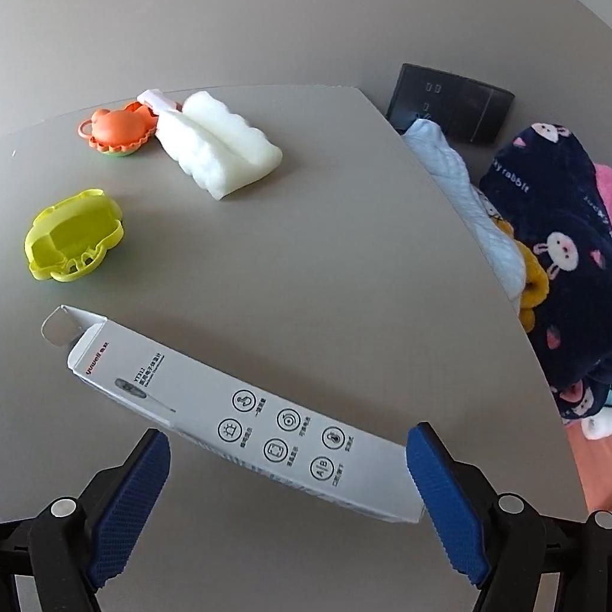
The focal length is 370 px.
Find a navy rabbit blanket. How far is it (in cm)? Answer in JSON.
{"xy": [590, 335], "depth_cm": 26.1}
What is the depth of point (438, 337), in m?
0.18
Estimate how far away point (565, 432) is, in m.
0.16
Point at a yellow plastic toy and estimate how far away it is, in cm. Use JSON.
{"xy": [72, 236], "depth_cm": 15.0}
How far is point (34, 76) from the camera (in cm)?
19.8
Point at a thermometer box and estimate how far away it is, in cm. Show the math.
Location: (286, 442)
Edge pixels: (217, 453), (247, 383)
Size in the image = √((247 − 217)² + (453 − 383)²) = 76 px
Real size ≈ 2.7 cm
Distance = focal length × real size ÷ size in the image = 370 × 2.7 ÷ 76 = 13.1 cm
